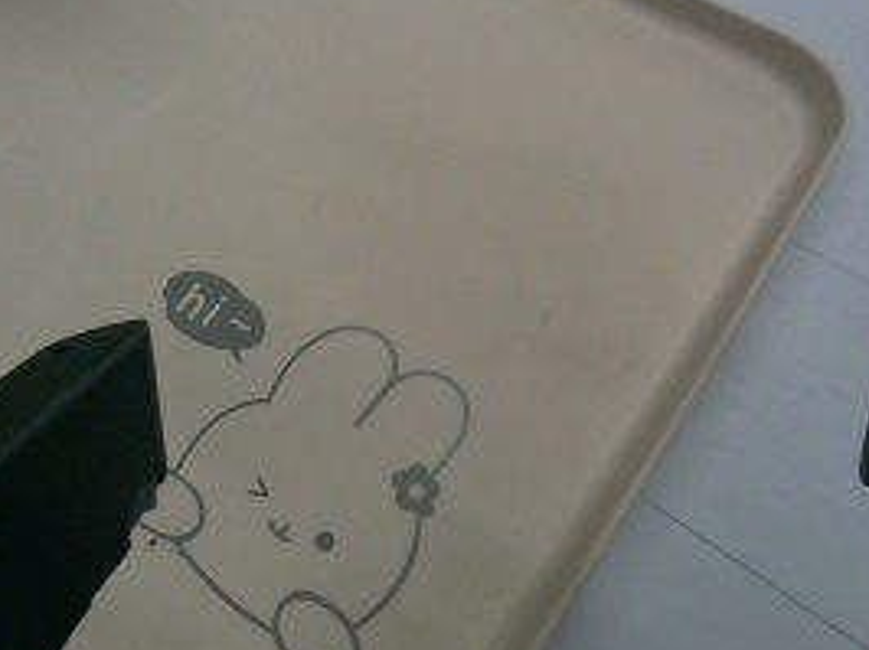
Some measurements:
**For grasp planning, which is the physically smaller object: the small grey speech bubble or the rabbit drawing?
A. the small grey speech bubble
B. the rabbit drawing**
A.

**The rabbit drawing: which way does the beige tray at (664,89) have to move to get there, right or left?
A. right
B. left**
B.

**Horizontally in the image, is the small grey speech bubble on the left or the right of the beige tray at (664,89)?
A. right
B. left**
B.

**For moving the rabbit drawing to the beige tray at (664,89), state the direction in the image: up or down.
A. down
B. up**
B.

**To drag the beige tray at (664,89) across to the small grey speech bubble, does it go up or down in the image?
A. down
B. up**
A.

